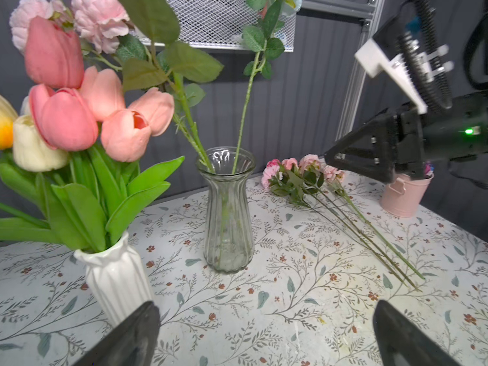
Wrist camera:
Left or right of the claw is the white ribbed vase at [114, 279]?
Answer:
Left.
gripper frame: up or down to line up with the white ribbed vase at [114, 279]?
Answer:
Down.
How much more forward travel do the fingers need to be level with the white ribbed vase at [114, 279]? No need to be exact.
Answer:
About 0.12 m.
